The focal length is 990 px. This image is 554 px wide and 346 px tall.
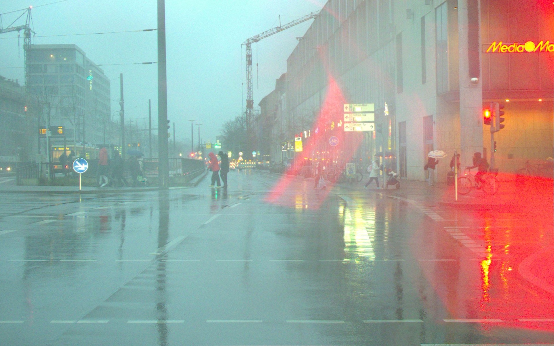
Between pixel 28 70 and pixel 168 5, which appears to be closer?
pixel 28 70

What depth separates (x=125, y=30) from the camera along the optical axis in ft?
131

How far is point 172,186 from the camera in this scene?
46.5 m

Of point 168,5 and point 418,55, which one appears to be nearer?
point 168,5

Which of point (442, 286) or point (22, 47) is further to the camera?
point (442, 286)

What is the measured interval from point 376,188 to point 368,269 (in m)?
10.4

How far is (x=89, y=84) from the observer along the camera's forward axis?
1572 inches

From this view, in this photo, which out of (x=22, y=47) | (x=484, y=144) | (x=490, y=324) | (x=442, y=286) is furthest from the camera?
(x=442, y=286)

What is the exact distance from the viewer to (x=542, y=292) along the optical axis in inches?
441

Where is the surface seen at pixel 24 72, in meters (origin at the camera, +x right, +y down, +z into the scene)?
(-10.02, -3.83, 39.45)

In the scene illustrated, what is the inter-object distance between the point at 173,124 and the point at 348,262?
1623 centimetres

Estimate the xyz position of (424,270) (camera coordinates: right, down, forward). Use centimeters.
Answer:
(853, 574, 5655)

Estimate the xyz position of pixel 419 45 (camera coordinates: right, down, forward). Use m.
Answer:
(8.45, -7.20, 57.82)

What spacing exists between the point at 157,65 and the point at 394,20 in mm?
20575

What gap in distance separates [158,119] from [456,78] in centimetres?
1639

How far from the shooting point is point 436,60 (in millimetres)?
56671

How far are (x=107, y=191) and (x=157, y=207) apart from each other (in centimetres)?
213

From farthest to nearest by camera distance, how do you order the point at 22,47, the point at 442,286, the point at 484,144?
the point at 442,286
the point at 484,144
the point at 22,47

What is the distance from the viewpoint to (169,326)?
334 inches

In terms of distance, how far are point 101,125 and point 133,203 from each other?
343 centimetres

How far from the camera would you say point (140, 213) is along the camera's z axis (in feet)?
132

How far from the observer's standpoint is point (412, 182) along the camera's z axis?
2250 inches

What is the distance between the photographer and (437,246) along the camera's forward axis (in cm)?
5664
